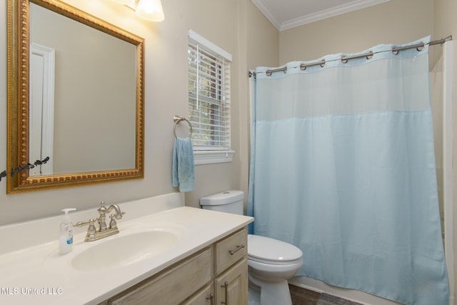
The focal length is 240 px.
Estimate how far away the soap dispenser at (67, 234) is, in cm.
86.6
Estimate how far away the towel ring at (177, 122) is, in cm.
153.6
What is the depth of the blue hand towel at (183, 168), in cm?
149.4
